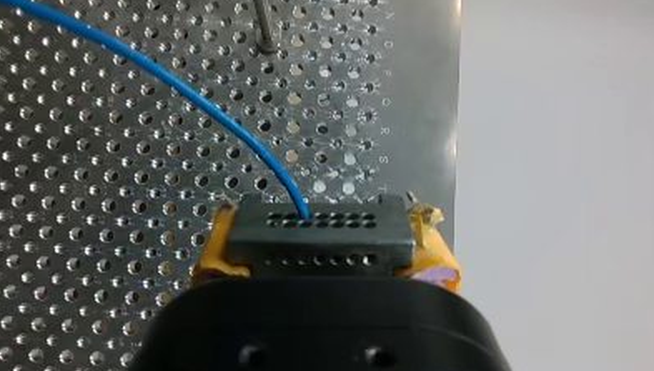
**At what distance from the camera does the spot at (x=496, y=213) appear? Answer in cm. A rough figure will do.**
35 cm, roughly.

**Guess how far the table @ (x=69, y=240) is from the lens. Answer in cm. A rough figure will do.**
Approximately 33 cm.

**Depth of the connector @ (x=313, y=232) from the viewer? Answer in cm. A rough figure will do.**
That's 11 cm.

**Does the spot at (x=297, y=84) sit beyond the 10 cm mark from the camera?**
yes

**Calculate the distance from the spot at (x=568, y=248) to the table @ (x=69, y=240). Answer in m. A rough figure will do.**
The distance is about 0.34 m.

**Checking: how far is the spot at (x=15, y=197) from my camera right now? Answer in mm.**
Roughly 332 mm.

